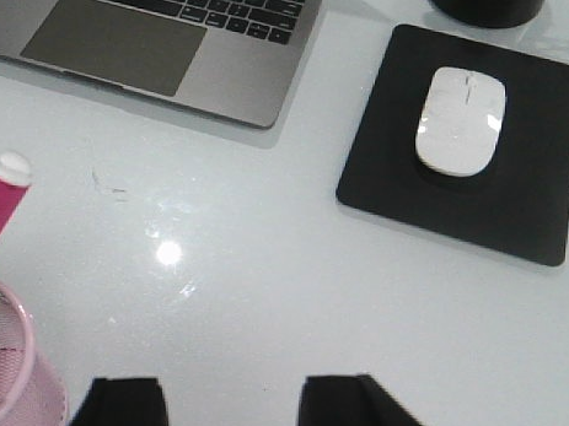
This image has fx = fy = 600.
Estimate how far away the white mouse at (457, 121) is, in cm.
42.8
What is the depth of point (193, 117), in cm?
48.6
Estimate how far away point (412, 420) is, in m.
0.095
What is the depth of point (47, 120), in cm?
48.2
